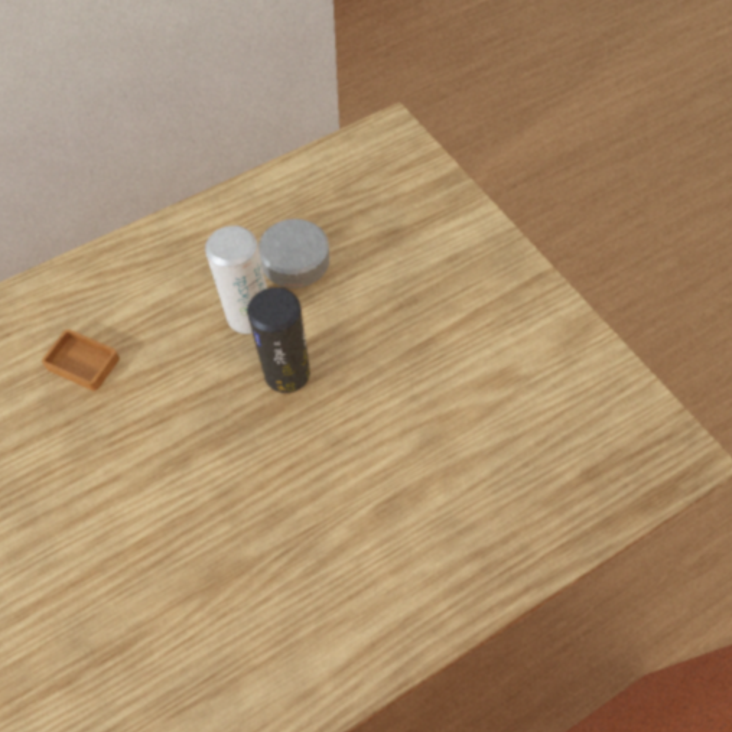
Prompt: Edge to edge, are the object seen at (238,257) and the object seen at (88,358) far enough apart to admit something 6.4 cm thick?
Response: Yes.

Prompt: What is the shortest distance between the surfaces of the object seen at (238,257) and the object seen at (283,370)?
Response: 4.0 cm.

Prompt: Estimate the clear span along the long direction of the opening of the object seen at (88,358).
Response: 6.5 cm.

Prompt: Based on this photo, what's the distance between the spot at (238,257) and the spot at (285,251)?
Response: 13.6 cm.

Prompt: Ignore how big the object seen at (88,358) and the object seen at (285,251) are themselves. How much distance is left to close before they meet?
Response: 19.9 cm.

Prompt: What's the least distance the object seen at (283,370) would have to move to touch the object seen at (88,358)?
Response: 17.1 cm.

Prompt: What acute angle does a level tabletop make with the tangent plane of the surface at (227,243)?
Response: 0°.

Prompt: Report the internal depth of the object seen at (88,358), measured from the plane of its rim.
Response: 1.2 cm.

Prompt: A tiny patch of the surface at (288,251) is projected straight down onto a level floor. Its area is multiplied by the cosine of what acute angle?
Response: 0°.

